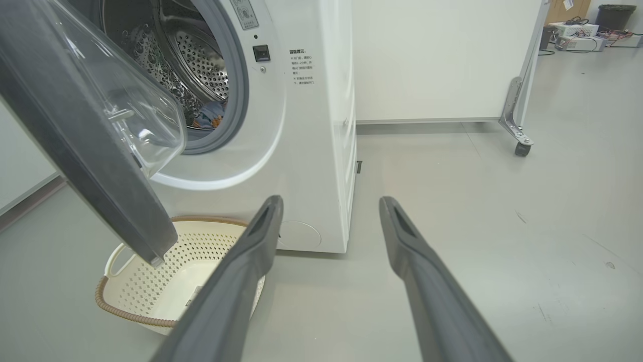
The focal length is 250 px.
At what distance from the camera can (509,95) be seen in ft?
2.868

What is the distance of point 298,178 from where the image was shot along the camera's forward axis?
0.440 metres

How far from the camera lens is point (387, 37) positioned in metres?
0.804

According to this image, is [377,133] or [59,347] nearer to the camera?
[59,347]

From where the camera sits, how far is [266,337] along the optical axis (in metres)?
0.470

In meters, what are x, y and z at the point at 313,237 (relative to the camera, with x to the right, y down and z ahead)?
(-0.015, 0.126, 0.540)

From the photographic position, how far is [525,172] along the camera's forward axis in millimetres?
762

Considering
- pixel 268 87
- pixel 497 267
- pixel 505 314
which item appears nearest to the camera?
pixel 268 87

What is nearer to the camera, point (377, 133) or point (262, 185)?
point (262, 185)

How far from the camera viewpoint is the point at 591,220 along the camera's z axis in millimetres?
593

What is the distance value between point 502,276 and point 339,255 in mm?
350

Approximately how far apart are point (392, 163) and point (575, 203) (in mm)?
510

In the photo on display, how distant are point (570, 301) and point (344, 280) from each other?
1.458 feet

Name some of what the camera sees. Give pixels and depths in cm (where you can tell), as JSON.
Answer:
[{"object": "white partition panel", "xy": [432, 60], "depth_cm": 83.3}, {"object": "washing machine", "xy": [311, 151], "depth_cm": 39.9}, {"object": "cardboard box", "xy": [565, 7]}, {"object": "black bin", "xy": [614, 14]}, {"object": "caster wheel", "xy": [522, 149], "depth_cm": 82.0}, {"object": "metal leg", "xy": [512, 106], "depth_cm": 89.7}]

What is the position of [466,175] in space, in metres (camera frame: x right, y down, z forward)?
(0.468, -0.013, 0.786)

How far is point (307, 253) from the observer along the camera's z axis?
609 millimetres

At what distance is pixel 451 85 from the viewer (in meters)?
0.878

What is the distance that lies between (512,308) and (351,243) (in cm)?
34.3
